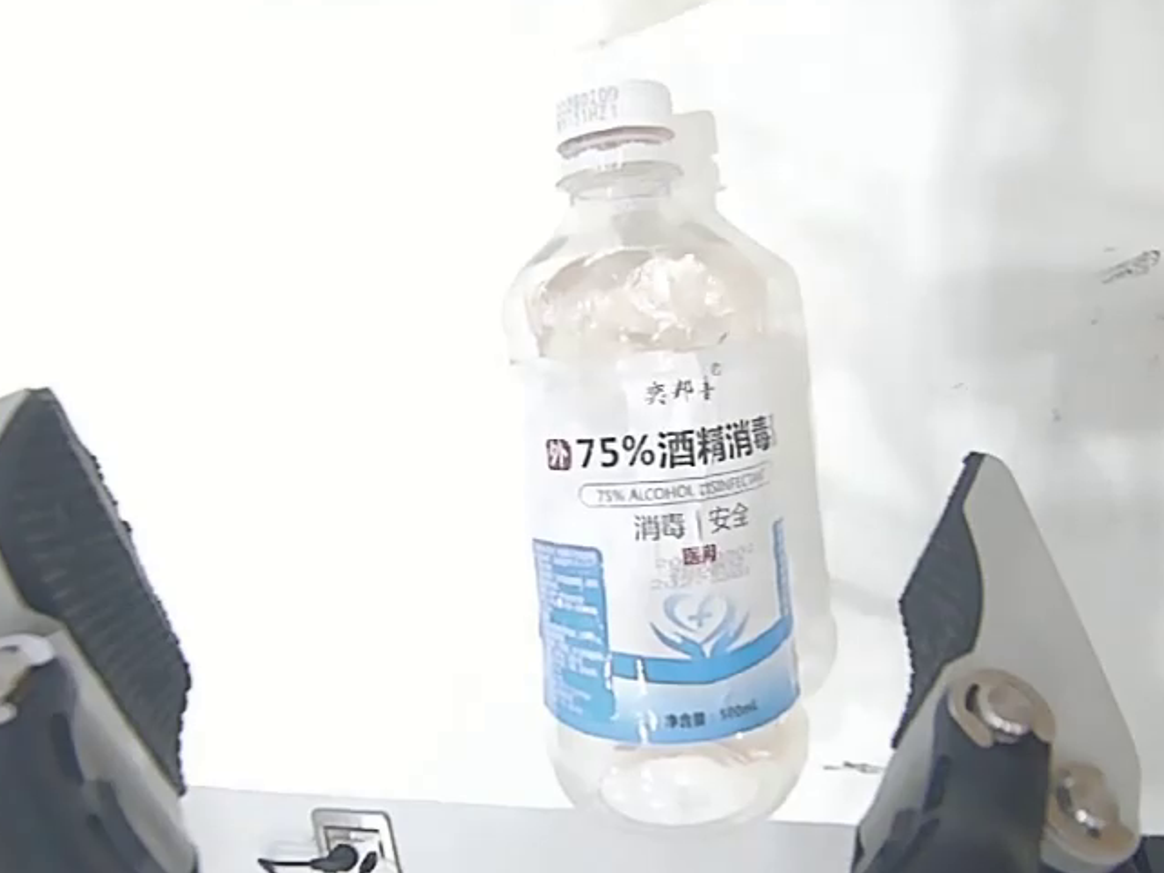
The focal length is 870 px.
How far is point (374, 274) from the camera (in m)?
0.278
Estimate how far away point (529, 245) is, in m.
0.258
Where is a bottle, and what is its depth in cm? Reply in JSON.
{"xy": [654, 342], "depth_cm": 19.1}
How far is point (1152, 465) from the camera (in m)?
0.208
